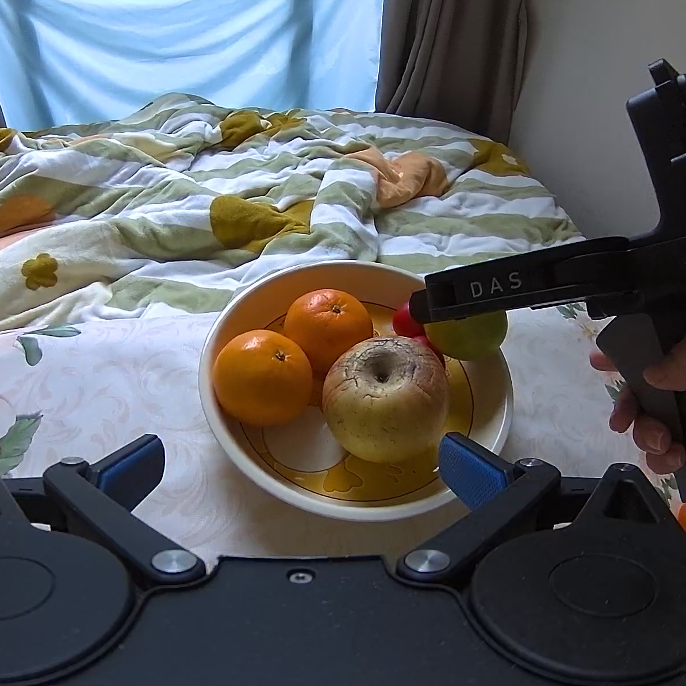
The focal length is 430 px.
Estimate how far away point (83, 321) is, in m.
0.558
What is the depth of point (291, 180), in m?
0.790
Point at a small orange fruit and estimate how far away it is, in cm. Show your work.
Pixel: (260, 375)
Edge pixels: (212, 377), (312, 377)
Size in pixels = 312 - 212 = 100 px
Actual size ≈ 5.6 cm
Depth = focal length * actual size / size in pixels = 430 * 5.6 / 100 = 24.1 cm
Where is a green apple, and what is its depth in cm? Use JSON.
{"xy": [468, 339], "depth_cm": 24.8}
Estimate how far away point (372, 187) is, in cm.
73.5
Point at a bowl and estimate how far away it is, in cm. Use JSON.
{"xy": [295, 461], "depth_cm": 24.3}
